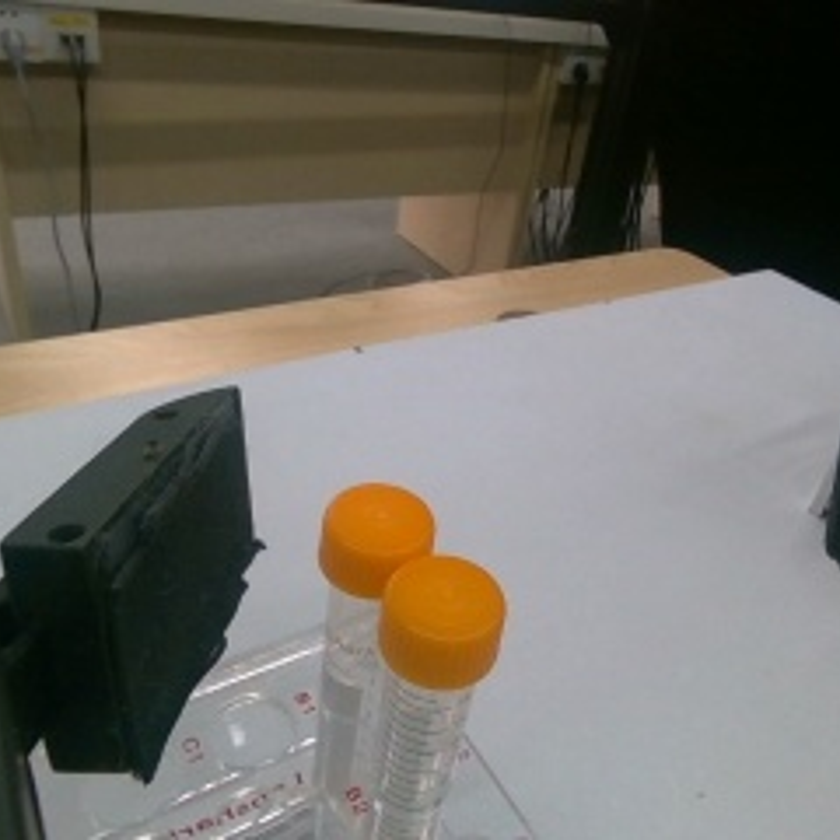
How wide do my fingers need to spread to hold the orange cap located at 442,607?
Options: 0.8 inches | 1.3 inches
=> 0.8 inches
